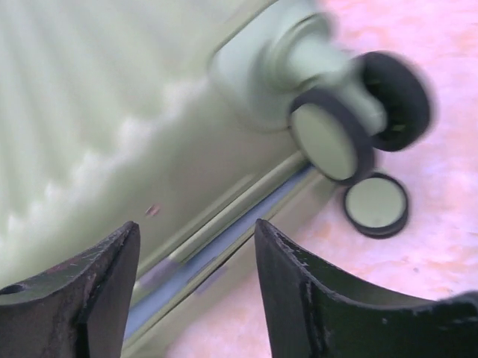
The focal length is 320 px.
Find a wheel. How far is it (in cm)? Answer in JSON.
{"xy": [393, 85], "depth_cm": 15.7}
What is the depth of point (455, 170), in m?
0.311
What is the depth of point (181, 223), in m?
0.235
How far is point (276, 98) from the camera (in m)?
0.190
